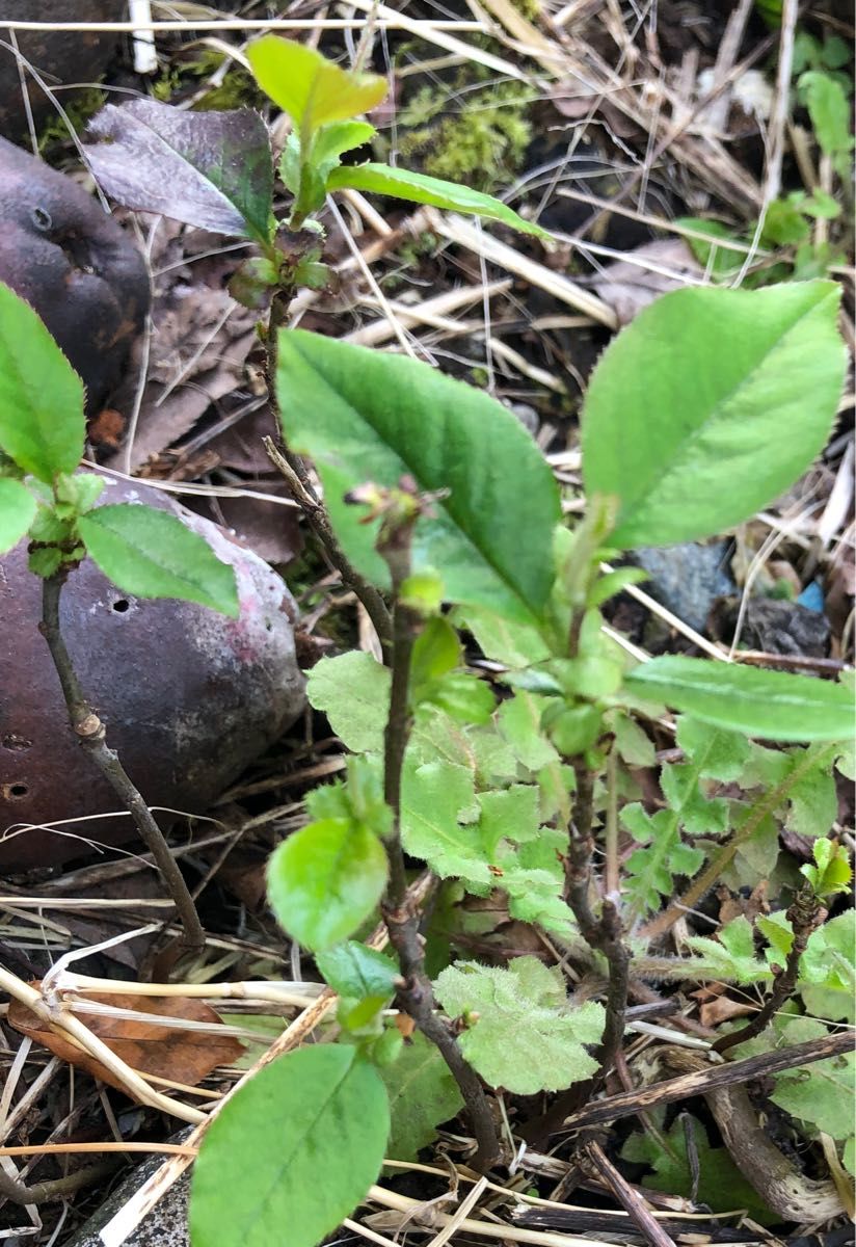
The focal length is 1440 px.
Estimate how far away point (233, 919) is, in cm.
33.6
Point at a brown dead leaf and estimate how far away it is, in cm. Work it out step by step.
Location: (139, 1039)
Edge pixels: (10, 1024), (242, 1049)
Apparent size = √((242 − 10)² + (1049 − 1024)²) = 233 px
Physical size ≈ 4.8 cm
Distance from the camera = focal length × physical size ÷ apparent size = 1440 × 4.8 ÷ 233 = 29.7 cm
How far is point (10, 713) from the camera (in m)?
0.29
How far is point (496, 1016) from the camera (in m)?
0.27
